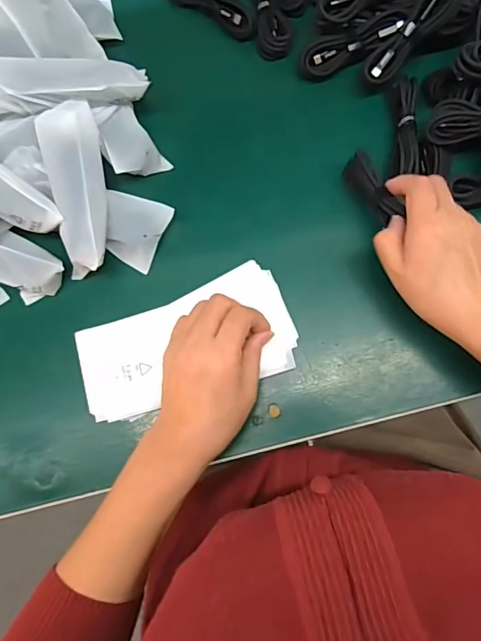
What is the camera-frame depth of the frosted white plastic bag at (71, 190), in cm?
38.6
